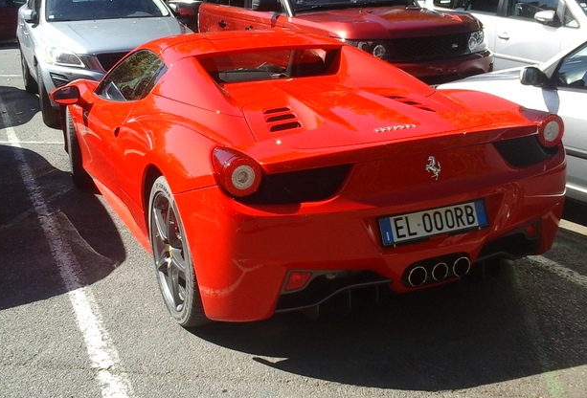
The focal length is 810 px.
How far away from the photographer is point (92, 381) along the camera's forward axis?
355 centimetres

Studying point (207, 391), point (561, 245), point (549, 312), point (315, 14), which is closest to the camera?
point (207, 391)

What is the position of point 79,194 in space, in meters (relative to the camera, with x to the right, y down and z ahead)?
(-1.69, -0.03, 6.43)

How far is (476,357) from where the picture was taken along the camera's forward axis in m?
3.62

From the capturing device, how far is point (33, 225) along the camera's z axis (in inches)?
226

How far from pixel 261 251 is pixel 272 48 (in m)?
1.77

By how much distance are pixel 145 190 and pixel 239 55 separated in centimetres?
107

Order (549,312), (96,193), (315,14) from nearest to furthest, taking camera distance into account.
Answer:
(549,312) < (96,193) < (315,14)

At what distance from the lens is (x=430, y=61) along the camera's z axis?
759 centimetres

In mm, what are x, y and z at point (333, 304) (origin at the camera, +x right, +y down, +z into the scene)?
(193, 508, 3896)

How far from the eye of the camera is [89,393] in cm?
345

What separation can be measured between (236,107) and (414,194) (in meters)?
1.01

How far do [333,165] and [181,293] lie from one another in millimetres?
1141

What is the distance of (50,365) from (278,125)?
1509 millimetres

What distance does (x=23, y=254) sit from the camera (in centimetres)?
516

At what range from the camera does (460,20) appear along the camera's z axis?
795 centimetres

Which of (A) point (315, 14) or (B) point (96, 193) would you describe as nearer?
(B) point (96, 193)

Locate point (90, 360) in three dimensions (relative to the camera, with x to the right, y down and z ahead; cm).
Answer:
(-94, 74, 374)

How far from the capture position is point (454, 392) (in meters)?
3.34

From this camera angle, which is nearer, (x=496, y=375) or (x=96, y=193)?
(x=496, y=375)

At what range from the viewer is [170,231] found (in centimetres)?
397

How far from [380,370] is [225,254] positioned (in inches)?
34.2
